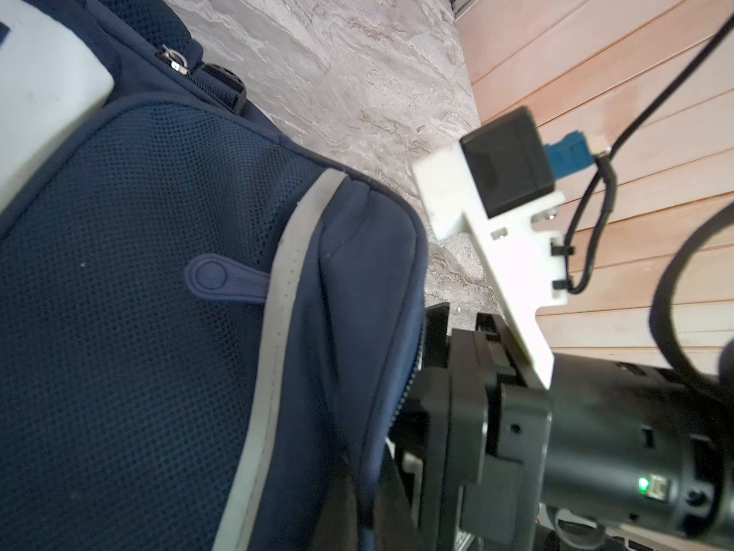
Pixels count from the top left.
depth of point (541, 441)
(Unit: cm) 9.0 cm.
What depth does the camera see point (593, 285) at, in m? 0.556 m.
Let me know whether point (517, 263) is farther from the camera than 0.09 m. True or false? True.
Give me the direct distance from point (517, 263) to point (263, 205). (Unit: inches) 3.9 in.
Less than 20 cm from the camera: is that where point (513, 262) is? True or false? True.
